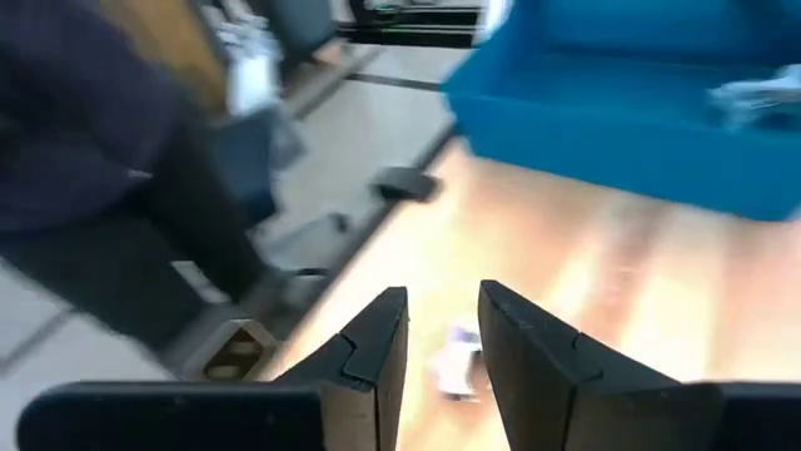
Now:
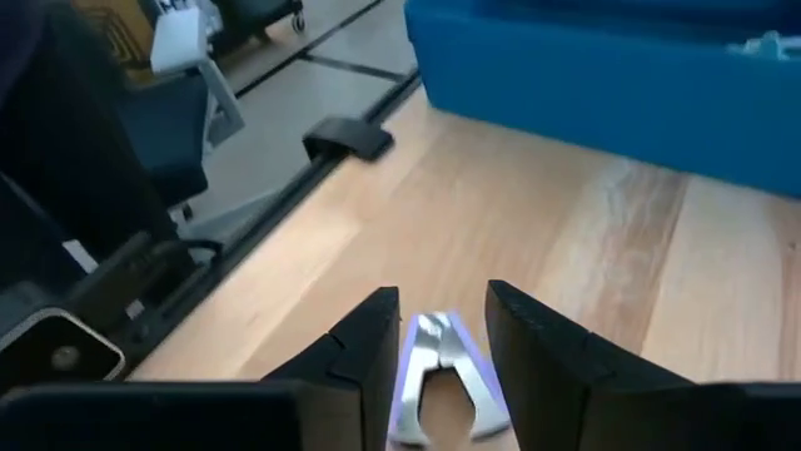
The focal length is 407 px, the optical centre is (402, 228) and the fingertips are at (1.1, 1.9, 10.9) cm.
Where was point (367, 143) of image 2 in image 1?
[422, 188]
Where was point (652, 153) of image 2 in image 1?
[645, 188]
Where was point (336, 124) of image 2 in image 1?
[397, 174]
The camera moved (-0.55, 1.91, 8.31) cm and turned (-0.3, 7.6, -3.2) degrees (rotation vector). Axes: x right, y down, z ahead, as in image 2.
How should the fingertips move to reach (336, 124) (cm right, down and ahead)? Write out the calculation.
Same point in image 1: (397, 174)
Lens distortion: small
With the camera's turn undone = (397, 174) rotated by (0.3, -7.6, 3.2) degrees = (346, 170)
Parallax in y = 170 - 124 = 46 px
Pixels from centre = 170 - 228 = -58 px
Depth = (focal length · move down - pixels from centre · move ahead) / parallax = (407 · 1.91 - (-58) · 8.31) / 46 = (777.37 - (-481.98)) / 46 = 1259.35 / 46 = 27.4 cm
Right of the camera = (x - centre x) · depth / focal length = (336 - 402) · 27.4 / 407 = -4.4 cm
Down from the camera = (y - centre y) · depth / focal length = (124 - 228) · 27.4 / 407 = -7.0 cm
From the fingertips = (right, down, depth) - fingertips = (-4.4, -7.0, 27.4) - (1.1, 1.9, 10.9) = (-5.5, -8.9, 16.5) cm
Between the fingers? no
